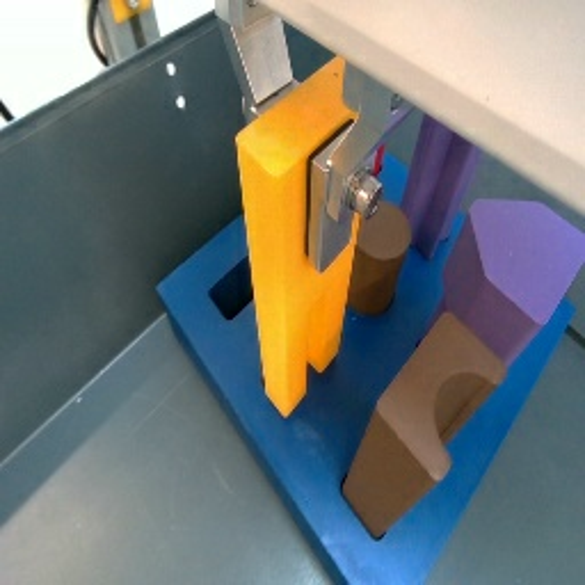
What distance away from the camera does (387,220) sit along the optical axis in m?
0.239

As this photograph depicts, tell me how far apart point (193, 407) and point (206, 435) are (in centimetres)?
2.1

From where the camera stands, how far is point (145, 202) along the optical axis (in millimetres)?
284

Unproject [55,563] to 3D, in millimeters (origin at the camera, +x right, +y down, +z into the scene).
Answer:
(-155, 137, 239)

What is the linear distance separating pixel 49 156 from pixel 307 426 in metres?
0.212

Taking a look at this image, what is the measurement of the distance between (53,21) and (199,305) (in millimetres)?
197

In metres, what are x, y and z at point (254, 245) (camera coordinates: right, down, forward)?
(-0.012, -0.014, 0.143)

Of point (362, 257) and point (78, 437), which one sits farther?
point (78, 437)

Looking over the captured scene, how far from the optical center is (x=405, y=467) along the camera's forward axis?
132 millimetres

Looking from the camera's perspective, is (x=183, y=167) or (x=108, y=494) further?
(x=183, y=167)

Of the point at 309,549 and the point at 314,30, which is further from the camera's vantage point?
the point at 309,549

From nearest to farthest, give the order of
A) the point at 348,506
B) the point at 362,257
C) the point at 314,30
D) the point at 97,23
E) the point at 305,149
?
the point at 314,30
the point at 305,149
the point at 348,506
the point at 362,257
the point at 97,23

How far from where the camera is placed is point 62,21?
0.273 metres

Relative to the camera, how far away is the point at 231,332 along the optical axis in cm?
26.0

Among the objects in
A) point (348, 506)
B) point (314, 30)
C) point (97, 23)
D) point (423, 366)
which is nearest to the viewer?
point (314, 30)

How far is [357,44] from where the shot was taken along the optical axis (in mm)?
74

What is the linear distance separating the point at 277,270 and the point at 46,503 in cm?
23.6

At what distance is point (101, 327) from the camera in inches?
11.39

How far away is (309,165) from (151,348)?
0.781 feet

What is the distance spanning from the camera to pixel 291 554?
242 mm

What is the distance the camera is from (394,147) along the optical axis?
388 mm

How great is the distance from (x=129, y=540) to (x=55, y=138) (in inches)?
8.21

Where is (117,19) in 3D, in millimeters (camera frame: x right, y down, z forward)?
(-129, -158, 272)
